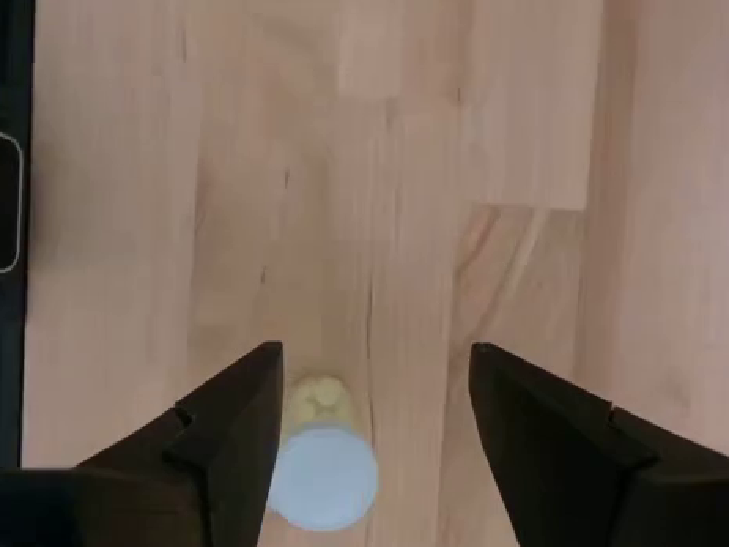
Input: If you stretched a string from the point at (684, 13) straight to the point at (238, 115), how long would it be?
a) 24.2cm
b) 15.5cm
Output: b
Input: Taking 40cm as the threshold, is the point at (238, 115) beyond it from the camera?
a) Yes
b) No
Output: b
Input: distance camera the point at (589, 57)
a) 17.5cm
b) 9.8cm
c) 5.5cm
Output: a
